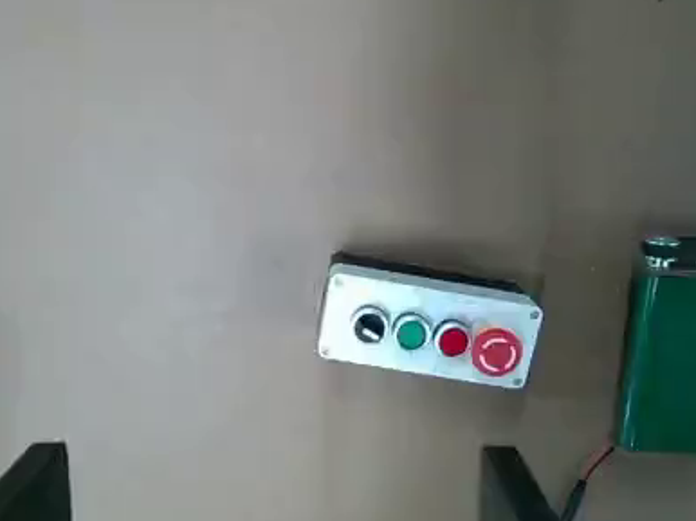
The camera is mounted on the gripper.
- the small red button seen at (496, 347) left/right of gripper: Right
- axial distance tip to the small red button seen at (496, 347): 15 inches
- the control box seen at (392, 314) left or right of hand: Right
- estimated depth of the control box seen at (392, 314): 22 inches
